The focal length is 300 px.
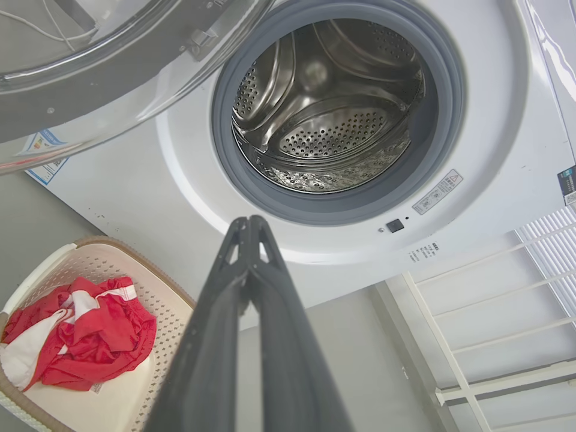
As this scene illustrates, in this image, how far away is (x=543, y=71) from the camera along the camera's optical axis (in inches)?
14.31

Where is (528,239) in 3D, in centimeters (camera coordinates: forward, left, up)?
(155.7, -119.0, -11.7)

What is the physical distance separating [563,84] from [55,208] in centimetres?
81.4

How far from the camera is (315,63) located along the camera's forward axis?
28.57 inches

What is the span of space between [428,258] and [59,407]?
0.639 m

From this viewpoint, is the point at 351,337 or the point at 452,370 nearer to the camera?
the point at 351,337

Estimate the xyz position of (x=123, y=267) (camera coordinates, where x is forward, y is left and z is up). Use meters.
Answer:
(0.464, 0.273, -0.086)

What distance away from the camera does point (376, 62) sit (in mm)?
692

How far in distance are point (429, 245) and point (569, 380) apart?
4.884 ft

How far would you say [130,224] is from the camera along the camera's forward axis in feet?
1.759

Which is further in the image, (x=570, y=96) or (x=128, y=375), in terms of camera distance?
(x=128, y=375)

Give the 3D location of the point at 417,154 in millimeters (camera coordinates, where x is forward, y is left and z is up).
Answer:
(461, -193, 93)

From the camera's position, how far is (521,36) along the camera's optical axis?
344 mm

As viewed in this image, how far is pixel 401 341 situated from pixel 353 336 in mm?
625

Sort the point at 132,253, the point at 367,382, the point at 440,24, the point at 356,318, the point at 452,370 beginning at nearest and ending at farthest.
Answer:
the point at 440,24, the point at 132,253, the point at 367,382, the point at 356,318, the point at 452,370

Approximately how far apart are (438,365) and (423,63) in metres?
1.892

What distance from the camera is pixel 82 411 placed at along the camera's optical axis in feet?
1.360

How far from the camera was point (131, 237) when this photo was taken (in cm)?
55.6

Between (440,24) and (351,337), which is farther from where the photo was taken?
(351,337)

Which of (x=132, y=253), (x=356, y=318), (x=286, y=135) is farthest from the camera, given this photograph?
(x=356, y=318)

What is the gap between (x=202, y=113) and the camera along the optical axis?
420 millimetres

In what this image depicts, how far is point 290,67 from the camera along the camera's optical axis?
728mm

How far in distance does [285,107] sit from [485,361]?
5.526 feet
